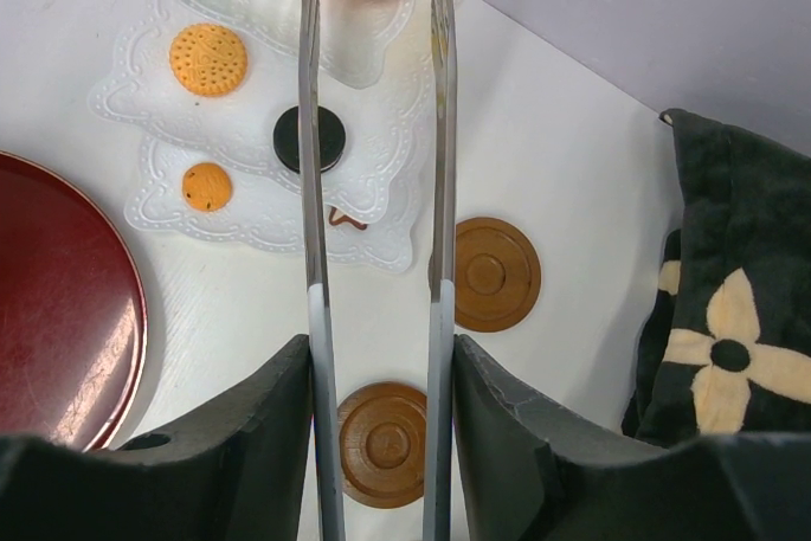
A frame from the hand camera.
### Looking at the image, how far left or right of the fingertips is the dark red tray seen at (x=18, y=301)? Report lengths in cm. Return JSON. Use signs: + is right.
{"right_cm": -30.0}

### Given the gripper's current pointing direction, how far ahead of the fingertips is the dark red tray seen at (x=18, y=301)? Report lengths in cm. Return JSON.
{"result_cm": 17.1}

